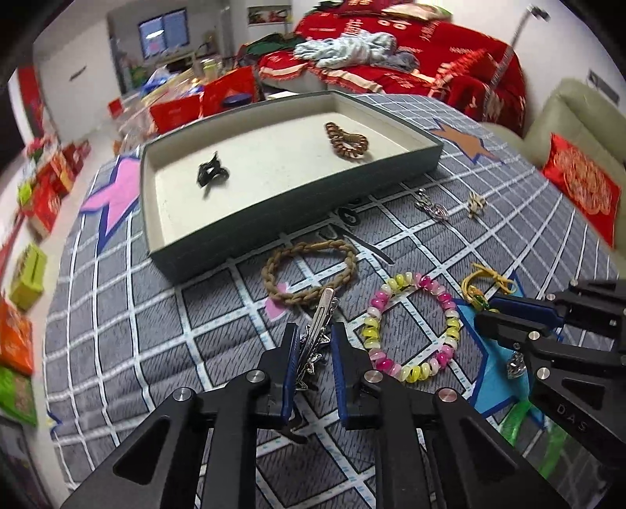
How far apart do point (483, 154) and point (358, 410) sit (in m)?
0.407

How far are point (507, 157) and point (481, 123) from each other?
1.330 feet

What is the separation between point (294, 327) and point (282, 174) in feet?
0.516

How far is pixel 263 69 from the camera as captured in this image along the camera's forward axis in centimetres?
167.9

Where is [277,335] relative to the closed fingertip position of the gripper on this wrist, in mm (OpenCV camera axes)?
(-22, 4, 3)

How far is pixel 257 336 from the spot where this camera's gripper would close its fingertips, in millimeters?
34

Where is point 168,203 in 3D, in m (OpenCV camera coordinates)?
(-0.144, -0.064, 0.199)

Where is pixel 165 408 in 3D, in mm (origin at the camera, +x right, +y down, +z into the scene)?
(-47, 44, 55)

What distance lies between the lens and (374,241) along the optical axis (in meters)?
0.174

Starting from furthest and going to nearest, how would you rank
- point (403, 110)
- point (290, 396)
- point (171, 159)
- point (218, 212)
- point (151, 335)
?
point (403, 110)
point (171, 159)
point (218, 212)
point (151, 335)
point (290, 396)

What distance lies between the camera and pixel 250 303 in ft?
0.471

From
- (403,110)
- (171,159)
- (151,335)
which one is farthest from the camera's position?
(403,110)

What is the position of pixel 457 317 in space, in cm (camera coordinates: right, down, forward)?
(9.0, 3.1, 13.2)

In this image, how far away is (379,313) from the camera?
13.3 centimetres

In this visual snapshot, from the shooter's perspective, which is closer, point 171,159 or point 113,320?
point 113,320

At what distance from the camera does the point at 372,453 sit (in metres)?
0.096

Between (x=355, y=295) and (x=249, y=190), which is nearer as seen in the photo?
(x=355, y=295)

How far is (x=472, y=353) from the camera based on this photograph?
0.125m

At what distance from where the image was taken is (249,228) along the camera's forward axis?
153 millimetres

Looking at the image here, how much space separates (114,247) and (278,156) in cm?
19.2

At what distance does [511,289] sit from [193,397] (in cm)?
22.1

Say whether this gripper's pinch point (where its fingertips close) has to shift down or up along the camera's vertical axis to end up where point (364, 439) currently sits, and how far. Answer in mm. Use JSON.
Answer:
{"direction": "down", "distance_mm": 54}

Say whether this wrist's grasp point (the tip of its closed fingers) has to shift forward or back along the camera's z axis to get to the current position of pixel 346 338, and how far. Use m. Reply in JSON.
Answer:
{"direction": "back", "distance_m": 0.025}

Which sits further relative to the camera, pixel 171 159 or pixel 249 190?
pixel 171 159

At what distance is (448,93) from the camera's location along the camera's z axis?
661 mm

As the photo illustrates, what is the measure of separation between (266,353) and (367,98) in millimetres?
481

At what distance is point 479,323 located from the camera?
5.10 inches
